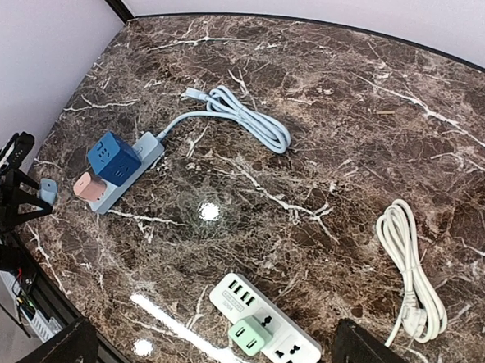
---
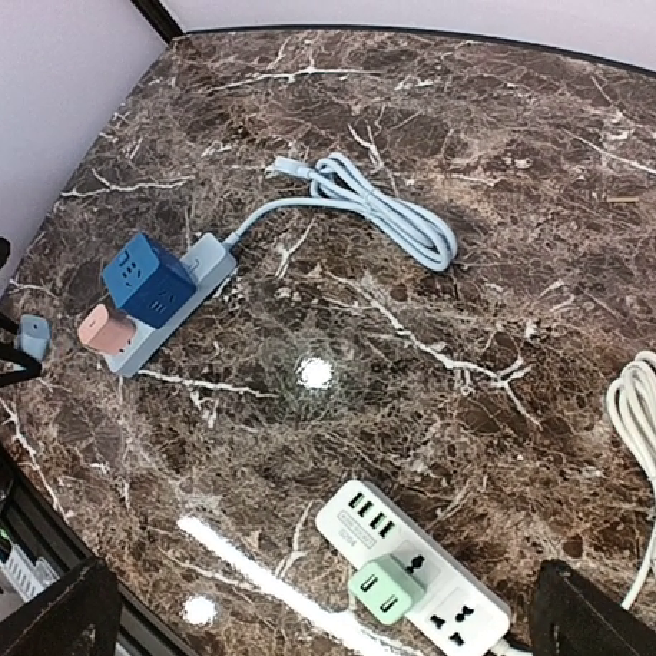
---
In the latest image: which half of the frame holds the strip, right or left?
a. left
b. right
a

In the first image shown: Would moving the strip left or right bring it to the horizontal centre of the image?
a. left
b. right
b

